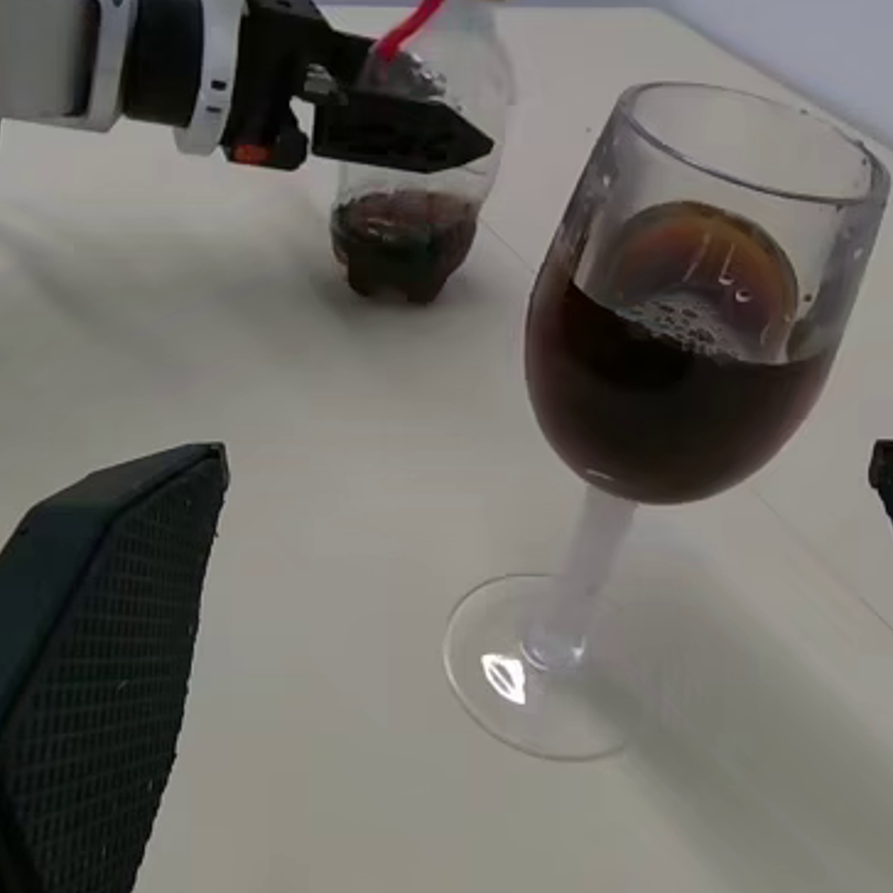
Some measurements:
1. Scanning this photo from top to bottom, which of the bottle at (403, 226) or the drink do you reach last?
the drink
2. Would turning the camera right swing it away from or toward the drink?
toward
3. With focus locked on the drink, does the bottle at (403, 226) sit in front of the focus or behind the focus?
behind the focus
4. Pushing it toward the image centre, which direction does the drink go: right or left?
left
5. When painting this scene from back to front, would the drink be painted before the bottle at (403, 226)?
no
